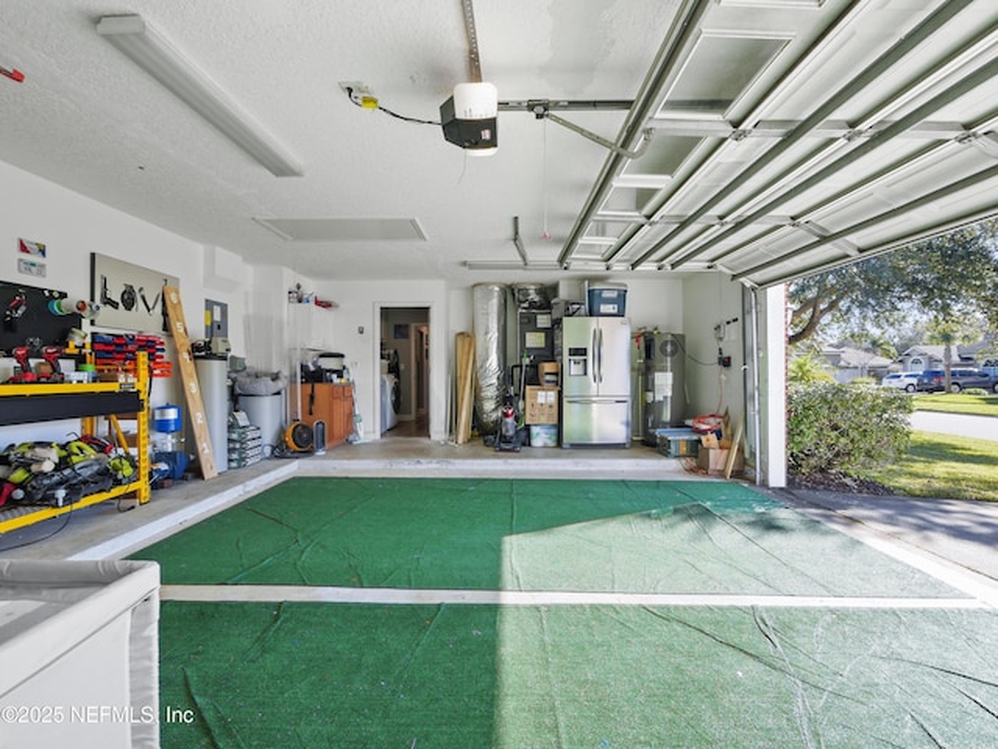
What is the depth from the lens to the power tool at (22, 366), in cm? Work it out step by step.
Edges: (23, 345), (23, 382)
Real span parallel to the image plane: about 27.6 cm
Span in the image = 382 - 345 = 37 px
Focal length: about 420 px
Depth = focal length * real span / span in the image = 420 * 27.6 / 37 = 313.3 cm
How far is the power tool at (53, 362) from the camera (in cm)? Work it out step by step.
Edges: (51, 346), (51, 381)
Real span parallel to the image plane: about 28.7 cm
Span in the image = 381 - 346 = 35 px
Depth = focal length * real span / span in the image = 420 * 28.7 / 35 = 344.4 cm
